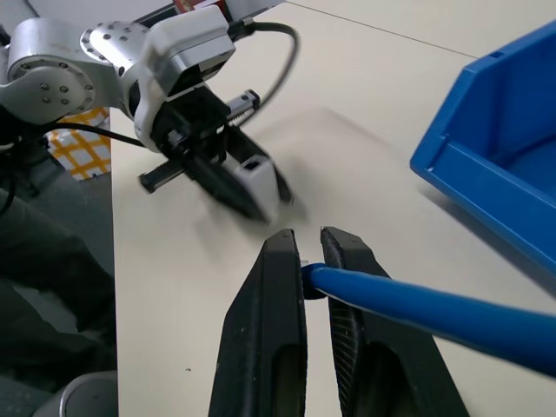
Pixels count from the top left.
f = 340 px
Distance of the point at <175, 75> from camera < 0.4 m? Yep
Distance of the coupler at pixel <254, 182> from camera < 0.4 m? Yep
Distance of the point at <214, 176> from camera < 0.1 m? Nope
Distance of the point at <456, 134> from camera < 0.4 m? Yep
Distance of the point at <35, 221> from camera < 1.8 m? Yep
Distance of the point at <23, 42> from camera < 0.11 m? Nope
